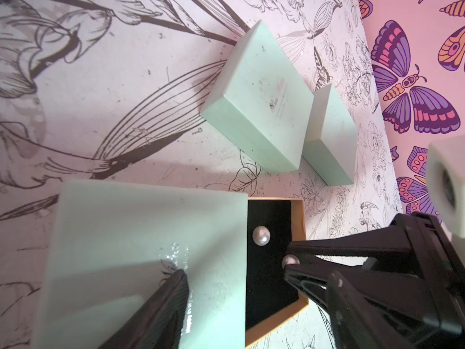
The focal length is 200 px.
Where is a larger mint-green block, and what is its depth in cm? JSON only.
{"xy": [259, 102], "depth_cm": 15.3}
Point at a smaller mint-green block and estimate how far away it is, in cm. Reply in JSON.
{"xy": [330, 140], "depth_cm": 22.9}
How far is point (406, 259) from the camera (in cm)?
12.8
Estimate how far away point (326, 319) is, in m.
0.242
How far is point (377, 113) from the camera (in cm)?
52.4
